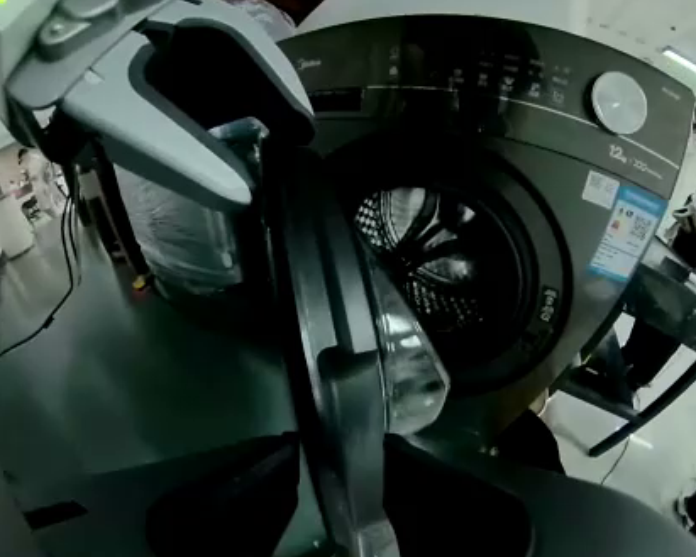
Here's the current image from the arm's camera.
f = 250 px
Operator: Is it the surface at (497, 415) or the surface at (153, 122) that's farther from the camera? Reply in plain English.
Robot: The surface at (497, 415) sits farther back.
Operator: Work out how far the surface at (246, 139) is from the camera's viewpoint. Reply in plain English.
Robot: 68 centimeters.
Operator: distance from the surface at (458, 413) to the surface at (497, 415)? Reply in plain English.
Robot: My estimate is 9 centimeters.
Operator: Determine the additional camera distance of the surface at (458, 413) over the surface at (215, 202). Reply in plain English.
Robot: The gap is 39 centimeters.
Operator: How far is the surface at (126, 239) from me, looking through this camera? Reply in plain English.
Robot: Approximately 117 centimeters.
